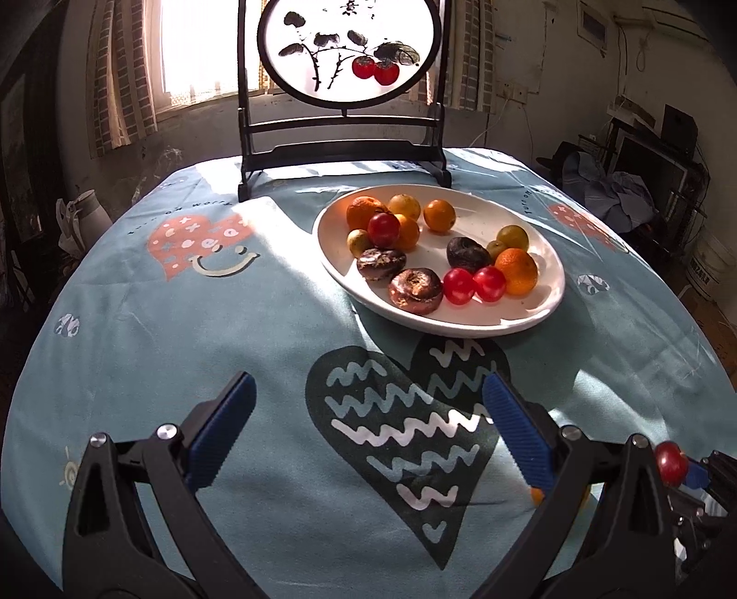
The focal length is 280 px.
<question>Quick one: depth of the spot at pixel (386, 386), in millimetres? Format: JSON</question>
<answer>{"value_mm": 182}</answer>
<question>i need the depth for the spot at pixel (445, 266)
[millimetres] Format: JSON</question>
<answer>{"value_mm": 272}</answer>
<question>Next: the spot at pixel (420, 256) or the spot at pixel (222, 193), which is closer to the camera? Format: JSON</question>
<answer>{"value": "spot at pixel (420, 256)"}</answer>
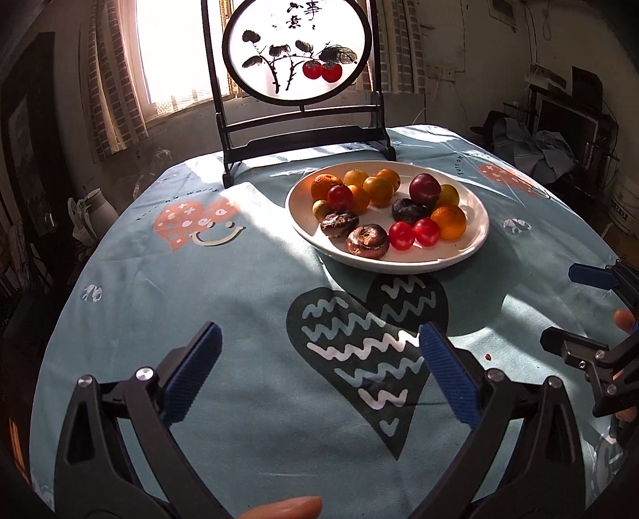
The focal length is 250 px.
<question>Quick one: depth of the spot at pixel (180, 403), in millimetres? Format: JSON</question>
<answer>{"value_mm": 63}</answer>
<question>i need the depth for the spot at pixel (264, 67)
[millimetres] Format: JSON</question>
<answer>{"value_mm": 388}</answer>
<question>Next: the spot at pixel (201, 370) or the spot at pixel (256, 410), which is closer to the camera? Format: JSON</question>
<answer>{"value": "spot at pixel (201, 370)"}</answer>
